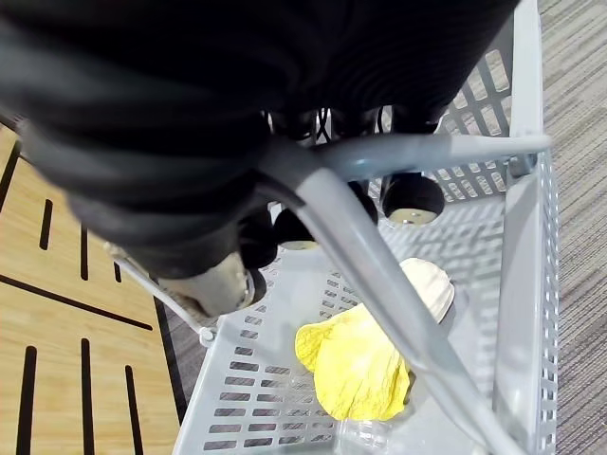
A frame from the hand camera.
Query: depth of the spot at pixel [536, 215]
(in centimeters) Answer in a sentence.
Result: The distance from the camera to the spot at pixel [536, 215] is 13.7 centimeters.
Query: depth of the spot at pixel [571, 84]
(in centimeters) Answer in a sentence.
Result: The distance from the camera to the spot at pixel [571, 84] is 53.6 centimeters.
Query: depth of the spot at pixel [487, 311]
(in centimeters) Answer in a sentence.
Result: The distance from the camera to the spot at pixel [487, 311] is 27.3 centimeters.
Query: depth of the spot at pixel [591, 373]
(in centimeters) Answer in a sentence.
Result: The distance from the camera to the spot at pixel [591, 373] is 39.0 centimeters.
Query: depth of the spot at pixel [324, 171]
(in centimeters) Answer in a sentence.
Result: The distance from the camera to the spot at pixel [324, 171] is 6.4 centimeters.
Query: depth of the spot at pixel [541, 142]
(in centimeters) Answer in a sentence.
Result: The distance from the camera to the spot at pixel [541, 142] is 13.4 centimeters.
